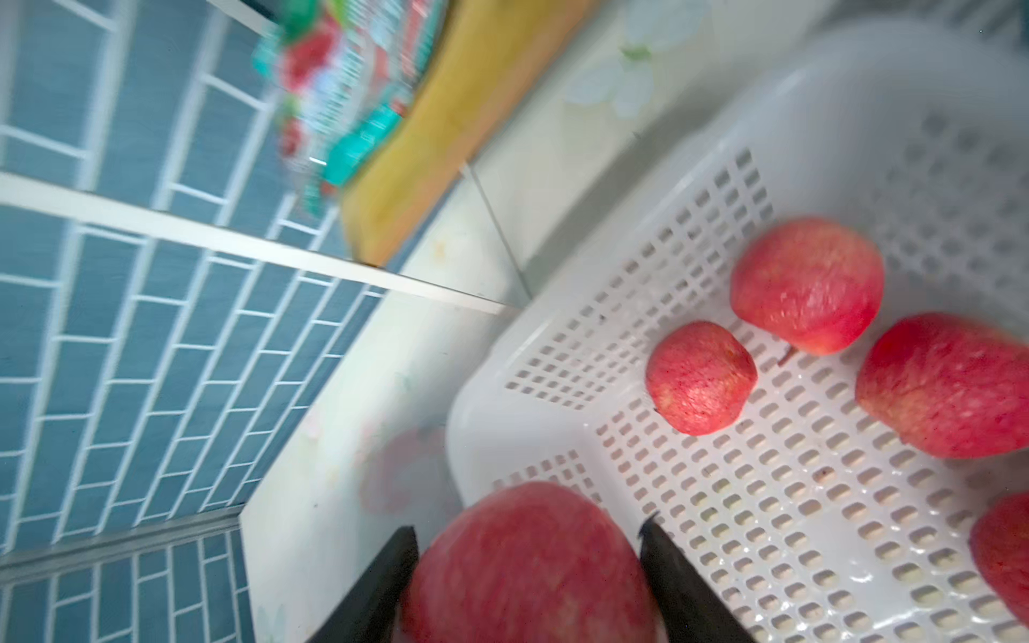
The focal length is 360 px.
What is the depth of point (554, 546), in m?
0.071
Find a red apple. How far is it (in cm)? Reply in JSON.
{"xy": [529, 579], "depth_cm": 6.7}
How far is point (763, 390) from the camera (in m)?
0.220
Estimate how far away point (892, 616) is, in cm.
17.7
